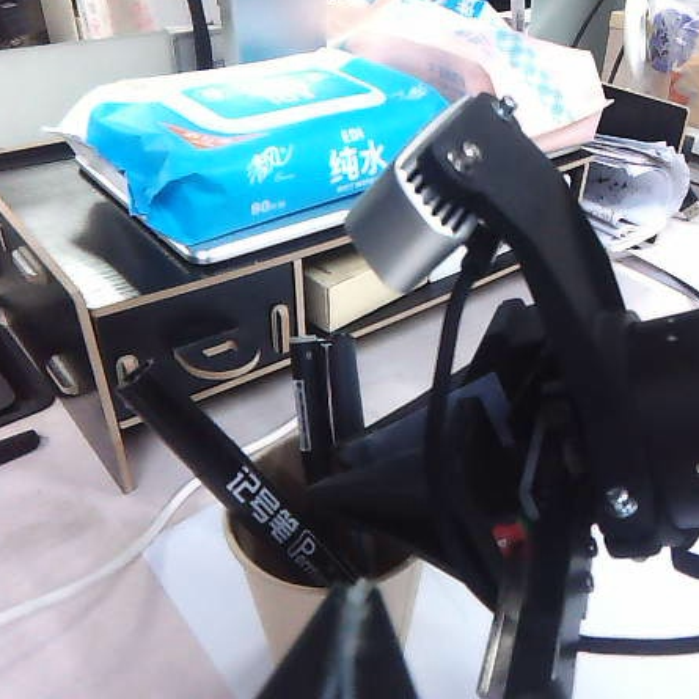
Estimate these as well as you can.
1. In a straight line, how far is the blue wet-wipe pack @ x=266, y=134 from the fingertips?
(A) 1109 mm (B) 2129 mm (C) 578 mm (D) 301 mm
D
